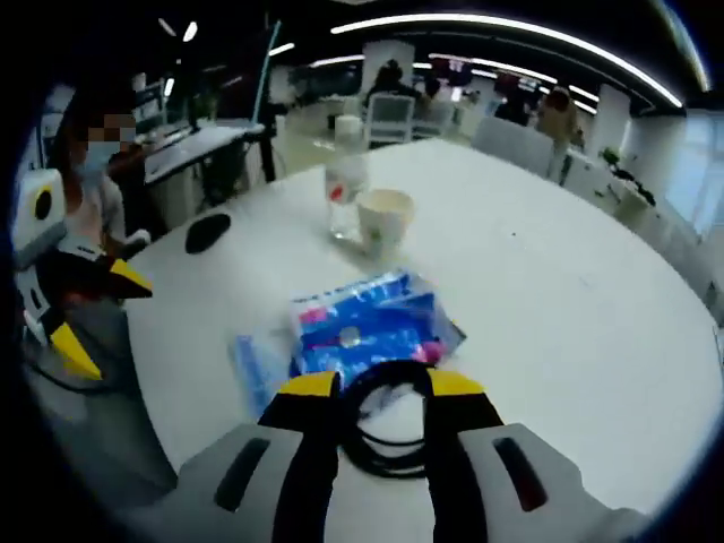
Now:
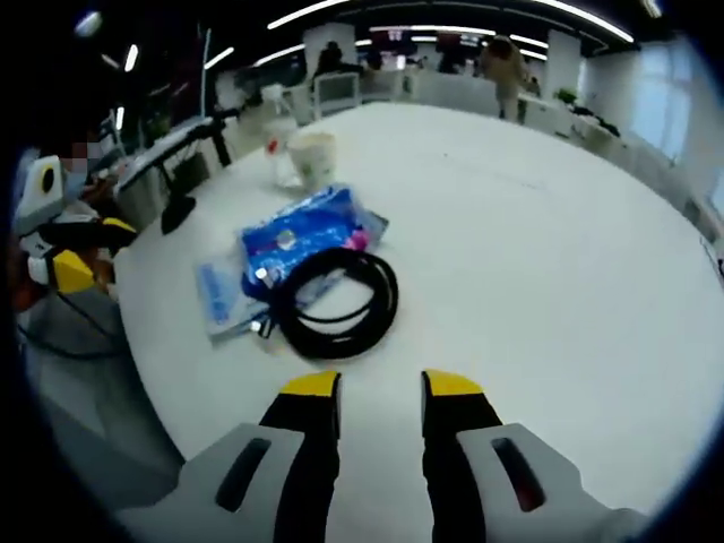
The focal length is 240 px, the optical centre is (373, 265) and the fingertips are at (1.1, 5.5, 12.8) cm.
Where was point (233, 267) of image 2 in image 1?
[279, 347]
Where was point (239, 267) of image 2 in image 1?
[287, 350]
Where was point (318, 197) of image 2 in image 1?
[390, 285]
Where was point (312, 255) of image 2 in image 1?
[379, 364]
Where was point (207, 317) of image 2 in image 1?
[247, 408]
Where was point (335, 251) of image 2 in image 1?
[405, 363]
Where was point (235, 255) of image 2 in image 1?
[283, 334]
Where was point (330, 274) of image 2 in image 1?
[397, 387]
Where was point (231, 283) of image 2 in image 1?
[276, 367]
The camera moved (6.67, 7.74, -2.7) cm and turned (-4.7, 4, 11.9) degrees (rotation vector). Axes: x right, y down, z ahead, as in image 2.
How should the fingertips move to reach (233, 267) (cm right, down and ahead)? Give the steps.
Match in image 1: (279, 347)
Lens distortion: too large to triangulate
Depth ≈ 23.5 cm
Right of the camera ≈ -15.6 cm
Down from the camera ≈ 0.3 cm
Offset = (right, down, depth) - fingertips = (-15.6, 0.3, 23.5) - (1.1, 5.5, 12.8) = (-16.7, -5.2, 10.7) cm
If I closed now, would that point be between the fingertips? no
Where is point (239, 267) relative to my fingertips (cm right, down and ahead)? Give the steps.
Match in image 1: (287, 350)
Lens distortion: too large to triangulate
Depth ≈ 23.7 cm
Right of the camera ≈ -14.9 cm
Down from the camera ≈ 0.3 cm
Offset = (right, down, depth) - fingertips = (-14.9, 0.3, 23.7) - (1.1, 5.5, 12.8) = (-16.0, -5.2, 10.9) cm
If I closed now, would that point be between the fingertips? no
